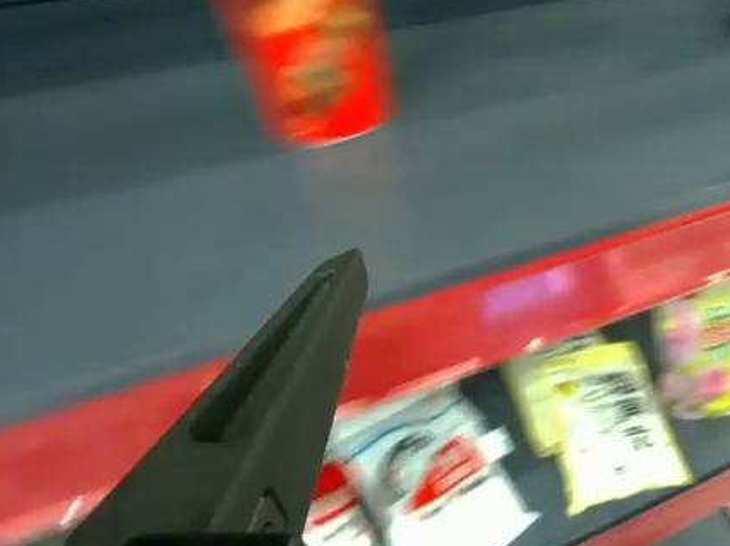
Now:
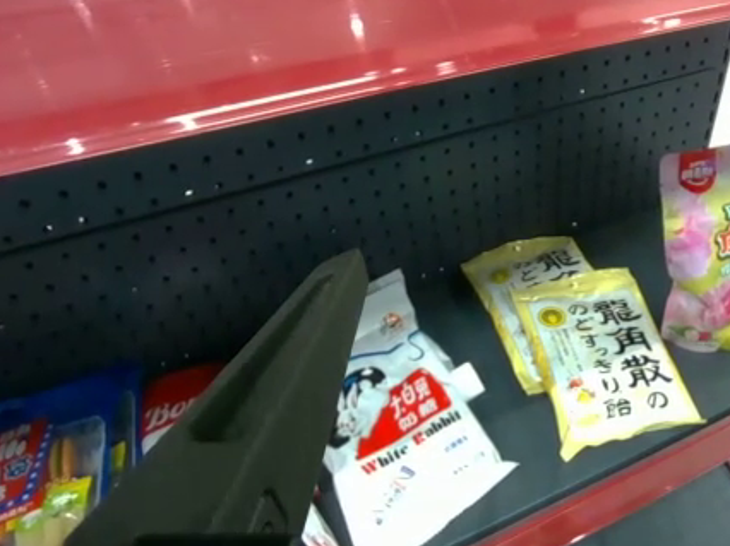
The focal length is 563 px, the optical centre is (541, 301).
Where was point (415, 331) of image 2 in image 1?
[453, 403]
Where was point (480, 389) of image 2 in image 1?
[509, 449]
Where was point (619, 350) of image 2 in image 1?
[621, 419]
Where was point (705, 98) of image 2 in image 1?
hidden
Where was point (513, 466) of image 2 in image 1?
[537, 516]
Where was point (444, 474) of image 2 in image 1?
[478, 524]
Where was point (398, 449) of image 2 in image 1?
[440, 504]
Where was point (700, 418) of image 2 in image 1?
[686, 479]
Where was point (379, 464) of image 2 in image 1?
[426, 516]
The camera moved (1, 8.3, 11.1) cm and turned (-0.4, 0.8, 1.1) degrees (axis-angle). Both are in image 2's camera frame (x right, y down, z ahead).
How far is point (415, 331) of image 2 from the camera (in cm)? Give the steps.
Match in image 1: (453, 403)
Lens distortion: small
Corrected for the turn = (453, 403) rotated by (0.4, -0.8, -1.1) degrees = (447, 401)
Shift in y = 401 − 331 = 70 px
Pixels from centre = 401 − 301 = 100 px
Depth = (focal length × move down − pixels from centre × move ahead) / shift = (563 × 8.3 − 100 × 11.1) / 70 = (4672.9 − 1110) / 70 = 3562.9 / 70 = 50.9 cm
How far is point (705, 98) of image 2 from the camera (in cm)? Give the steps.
Match in image 1: hidden, so can't triangulate
Depth ≈ 64.9 cm
